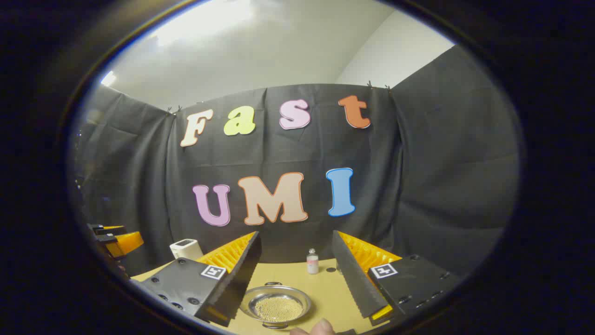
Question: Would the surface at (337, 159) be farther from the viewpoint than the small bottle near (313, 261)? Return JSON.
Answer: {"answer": true}

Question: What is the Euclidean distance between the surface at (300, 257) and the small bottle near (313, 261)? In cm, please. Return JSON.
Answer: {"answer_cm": 19.3}

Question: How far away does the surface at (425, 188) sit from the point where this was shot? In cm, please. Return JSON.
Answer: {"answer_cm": 61.1}

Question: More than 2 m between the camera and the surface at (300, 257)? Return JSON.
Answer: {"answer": false}

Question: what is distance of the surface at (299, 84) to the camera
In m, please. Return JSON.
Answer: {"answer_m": 0.886}

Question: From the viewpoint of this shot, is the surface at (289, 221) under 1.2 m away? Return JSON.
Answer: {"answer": true}

